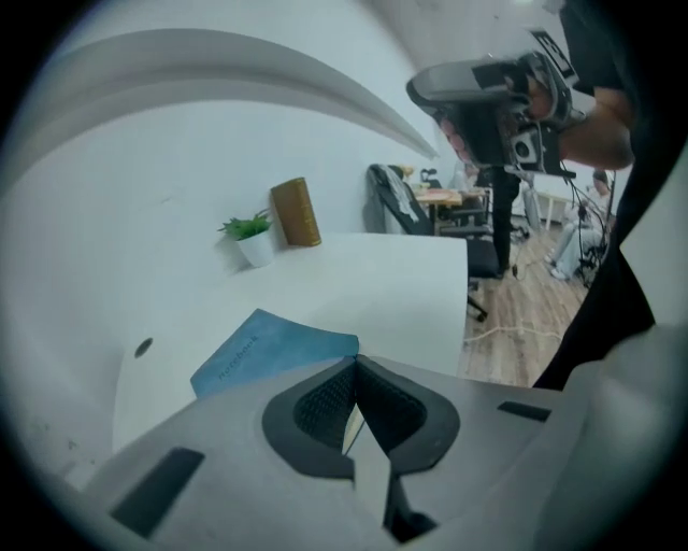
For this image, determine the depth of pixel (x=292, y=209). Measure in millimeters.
Approximately 509 millimeters

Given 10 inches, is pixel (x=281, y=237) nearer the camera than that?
Nope

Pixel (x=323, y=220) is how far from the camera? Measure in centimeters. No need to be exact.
Approximately 78 centimeters

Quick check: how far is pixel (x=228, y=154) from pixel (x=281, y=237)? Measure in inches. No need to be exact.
Approximately 14 inches

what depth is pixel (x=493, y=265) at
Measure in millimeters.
Approximately 770 millimeters

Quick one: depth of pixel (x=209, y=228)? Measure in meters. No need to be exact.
Approximately 0.39 meters

